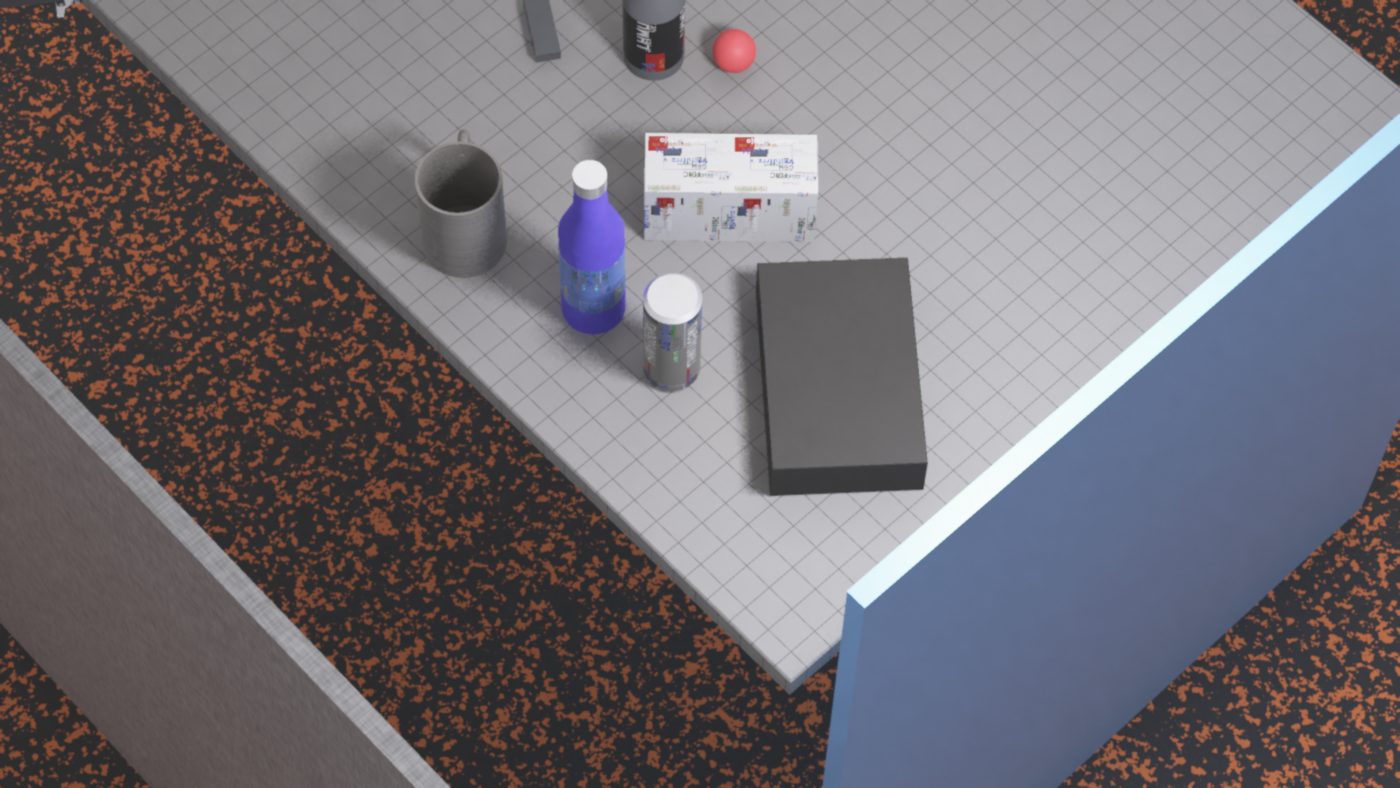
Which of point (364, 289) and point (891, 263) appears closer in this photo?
point (891, 263)

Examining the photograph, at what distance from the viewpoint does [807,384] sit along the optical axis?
2.995m

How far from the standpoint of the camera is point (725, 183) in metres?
3.055

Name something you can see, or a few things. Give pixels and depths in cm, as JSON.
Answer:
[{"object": "ball", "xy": [734, 51], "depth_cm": 318.5}, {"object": "block", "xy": [542, 30], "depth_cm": 322.4}]

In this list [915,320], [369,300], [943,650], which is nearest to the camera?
[943,650]

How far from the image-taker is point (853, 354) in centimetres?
301.0

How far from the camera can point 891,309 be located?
9.953 ft

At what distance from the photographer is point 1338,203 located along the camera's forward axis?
9.278 feet

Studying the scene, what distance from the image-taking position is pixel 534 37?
3220mm

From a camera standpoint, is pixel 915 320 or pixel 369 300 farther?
pixel 369 300

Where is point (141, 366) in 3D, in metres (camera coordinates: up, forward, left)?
(0.033, 3.907, 0.661)

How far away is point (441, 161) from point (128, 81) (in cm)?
115.1

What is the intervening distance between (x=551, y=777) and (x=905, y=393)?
2.861 feet

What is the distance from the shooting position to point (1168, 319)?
2.752 meters

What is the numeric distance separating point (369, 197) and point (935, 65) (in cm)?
56.7

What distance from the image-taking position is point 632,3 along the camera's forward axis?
311.8cm

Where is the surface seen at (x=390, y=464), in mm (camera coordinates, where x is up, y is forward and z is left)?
(-82, 3850, 361)

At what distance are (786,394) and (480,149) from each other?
364 mm
